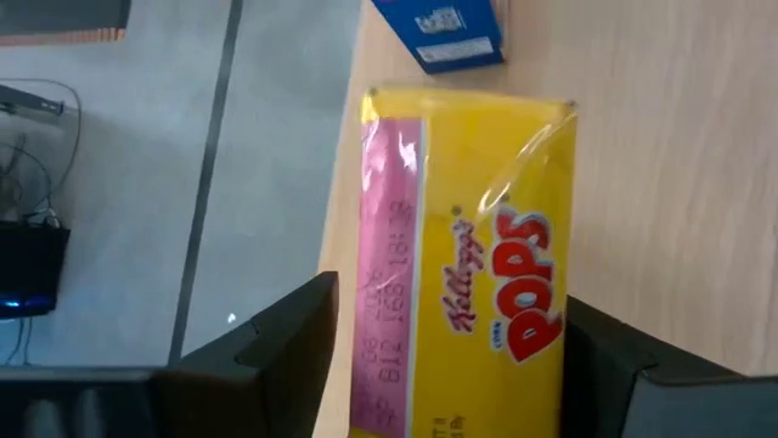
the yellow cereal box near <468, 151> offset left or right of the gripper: Right 0.4 cm
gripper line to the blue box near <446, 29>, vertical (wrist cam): Up 7.5 cm
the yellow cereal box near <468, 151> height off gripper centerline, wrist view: Up 4.3 cm
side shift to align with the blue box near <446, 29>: Right 1.3 cm
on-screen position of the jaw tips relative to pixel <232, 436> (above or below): Above
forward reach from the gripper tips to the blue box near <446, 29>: 8.5 cm
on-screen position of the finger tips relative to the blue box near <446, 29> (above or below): Below
